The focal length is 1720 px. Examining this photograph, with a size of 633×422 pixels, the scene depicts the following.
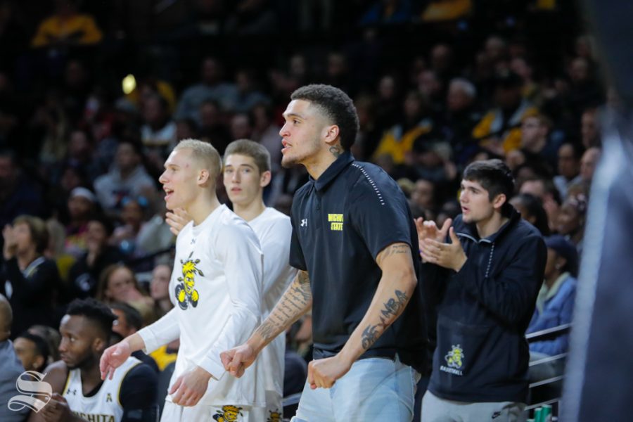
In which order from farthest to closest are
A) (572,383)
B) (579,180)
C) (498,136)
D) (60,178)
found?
(60,178), (498,136), (579,180), (572,383)

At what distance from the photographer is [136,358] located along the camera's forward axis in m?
10.7

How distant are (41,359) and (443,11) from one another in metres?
12.6

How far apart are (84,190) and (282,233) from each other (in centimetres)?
1113

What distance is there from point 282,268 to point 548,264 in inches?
118

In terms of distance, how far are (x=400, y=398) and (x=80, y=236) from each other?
1374cm

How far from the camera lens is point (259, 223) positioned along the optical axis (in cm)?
1032

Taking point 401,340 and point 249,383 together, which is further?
point 249,383

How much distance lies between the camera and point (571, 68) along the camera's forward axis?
19.3m

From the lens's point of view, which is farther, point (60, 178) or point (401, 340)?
point (60, 178)

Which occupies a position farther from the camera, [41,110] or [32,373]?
[41,110]

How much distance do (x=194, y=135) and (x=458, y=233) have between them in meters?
12.9

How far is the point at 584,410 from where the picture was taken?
1.60 metres

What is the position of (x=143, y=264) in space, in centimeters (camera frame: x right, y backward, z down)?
(-187, -1849, 58)

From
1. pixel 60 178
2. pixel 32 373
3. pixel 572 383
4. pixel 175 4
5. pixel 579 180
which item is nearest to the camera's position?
pixel 572 383

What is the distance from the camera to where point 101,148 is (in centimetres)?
2381

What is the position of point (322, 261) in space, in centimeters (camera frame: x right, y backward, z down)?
(2, -717, 21)

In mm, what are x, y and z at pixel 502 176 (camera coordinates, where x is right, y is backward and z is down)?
(1042, -9615, -195)

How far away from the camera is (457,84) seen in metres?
20.0

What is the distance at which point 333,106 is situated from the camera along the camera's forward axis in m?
7.49

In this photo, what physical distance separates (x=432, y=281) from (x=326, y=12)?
17298 millimetres

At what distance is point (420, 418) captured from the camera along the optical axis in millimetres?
10716

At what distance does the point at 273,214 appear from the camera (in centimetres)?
1041
